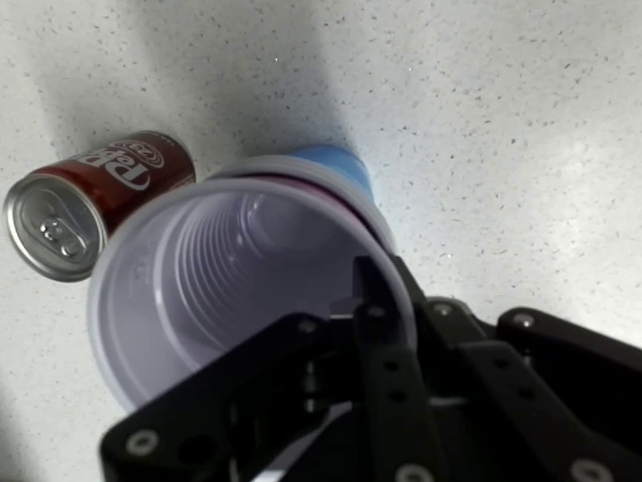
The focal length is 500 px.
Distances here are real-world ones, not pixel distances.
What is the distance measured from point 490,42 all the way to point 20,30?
0.932 ft

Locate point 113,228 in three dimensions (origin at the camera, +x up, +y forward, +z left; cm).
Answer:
(0.6, 22.6, 9.7)

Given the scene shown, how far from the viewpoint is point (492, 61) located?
271mm

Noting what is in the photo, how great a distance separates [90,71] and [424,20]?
0.205 meters

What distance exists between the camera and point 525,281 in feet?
1.009

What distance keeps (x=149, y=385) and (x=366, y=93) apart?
0.639ft

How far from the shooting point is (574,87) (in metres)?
0.270

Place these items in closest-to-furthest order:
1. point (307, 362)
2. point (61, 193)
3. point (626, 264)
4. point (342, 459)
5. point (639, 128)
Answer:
1. point (342, 459)
2. point (307, 362)
3. point (61, 193)
4. point (639, 128)
5. point (626, 264)

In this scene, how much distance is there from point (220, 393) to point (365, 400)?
0.093ft

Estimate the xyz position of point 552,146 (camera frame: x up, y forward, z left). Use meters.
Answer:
(0.052, 0.281, -0.126)

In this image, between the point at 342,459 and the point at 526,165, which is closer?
the point at 342,459

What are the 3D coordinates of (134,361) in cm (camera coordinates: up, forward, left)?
(-4.4, 17.7, 6.8)

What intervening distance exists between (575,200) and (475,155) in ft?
0.198

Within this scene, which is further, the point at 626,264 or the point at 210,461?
the point at 626,264

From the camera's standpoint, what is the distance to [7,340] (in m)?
0.407

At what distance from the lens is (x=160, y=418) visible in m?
0.090

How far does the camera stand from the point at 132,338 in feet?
0.589

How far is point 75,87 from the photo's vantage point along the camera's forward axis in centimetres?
31.3

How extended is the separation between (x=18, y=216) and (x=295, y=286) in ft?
0.442

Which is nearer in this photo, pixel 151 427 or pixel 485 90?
pixel 151 427

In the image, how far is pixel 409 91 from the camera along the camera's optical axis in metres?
0.282

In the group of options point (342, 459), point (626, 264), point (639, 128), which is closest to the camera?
point (342, 459)

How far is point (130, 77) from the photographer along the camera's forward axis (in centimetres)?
30.5
